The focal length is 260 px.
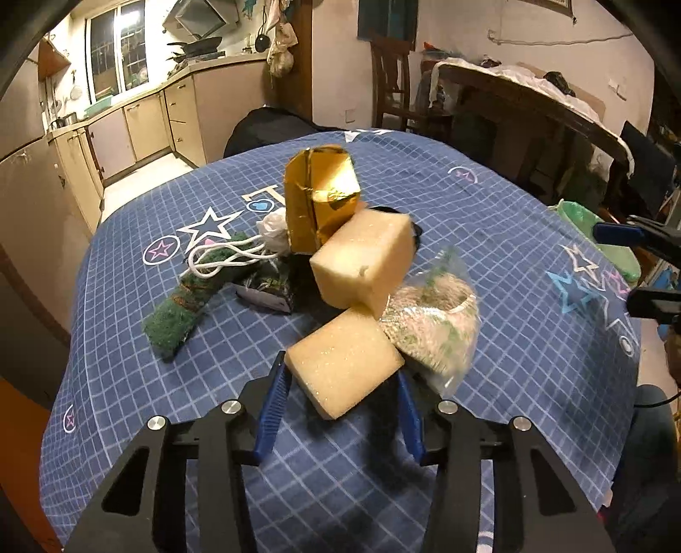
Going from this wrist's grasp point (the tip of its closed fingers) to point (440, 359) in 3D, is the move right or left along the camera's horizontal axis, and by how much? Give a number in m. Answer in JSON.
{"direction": "right", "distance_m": 0.042}

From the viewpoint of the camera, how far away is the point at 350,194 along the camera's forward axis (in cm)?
14.2

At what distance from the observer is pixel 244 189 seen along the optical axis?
27.5 cm

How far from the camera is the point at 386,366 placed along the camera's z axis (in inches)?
3.98

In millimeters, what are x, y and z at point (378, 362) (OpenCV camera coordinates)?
(15, 29, 101)

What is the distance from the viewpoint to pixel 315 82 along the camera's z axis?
1.10 m

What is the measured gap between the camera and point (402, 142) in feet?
1.25

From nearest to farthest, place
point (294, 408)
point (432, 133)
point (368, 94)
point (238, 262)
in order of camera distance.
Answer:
point (294, 408) < point (238, 262) < point (368, 94) < point (432, 133)

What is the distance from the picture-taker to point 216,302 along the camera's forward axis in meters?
0.17

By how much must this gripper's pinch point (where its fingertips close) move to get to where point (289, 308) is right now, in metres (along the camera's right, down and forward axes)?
(-0.031, -0.024, 0.030)

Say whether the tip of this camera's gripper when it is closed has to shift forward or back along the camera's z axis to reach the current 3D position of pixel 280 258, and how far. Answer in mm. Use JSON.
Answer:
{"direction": "forward", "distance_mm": 41}

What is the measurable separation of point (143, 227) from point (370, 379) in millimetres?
297

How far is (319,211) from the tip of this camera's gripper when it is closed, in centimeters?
8.1

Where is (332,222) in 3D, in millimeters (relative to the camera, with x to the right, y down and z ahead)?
(-4, -39, 147)

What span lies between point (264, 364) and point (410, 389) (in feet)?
0.28

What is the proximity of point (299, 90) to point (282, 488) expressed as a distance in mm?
1643

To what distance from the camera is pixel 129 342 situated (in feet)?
0.47

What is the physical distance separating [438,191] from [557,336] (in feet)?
0.69

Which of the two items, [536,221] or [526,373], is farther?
[536,221]

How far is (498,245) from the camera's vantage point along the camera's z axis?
0.22m

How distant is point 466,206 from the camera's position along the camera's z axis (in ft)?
0.87

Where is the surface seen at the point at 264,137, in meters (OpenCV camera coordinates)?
(-0.359, -0.735, 1.059)

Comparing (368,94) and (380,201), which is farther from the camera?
(368,94)

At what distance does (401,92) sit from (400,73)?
160 mm

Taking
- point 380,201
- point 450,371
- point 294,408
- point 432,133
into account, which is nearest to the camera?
point 450,371

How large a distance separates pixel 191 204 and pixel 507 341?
338 millimetres
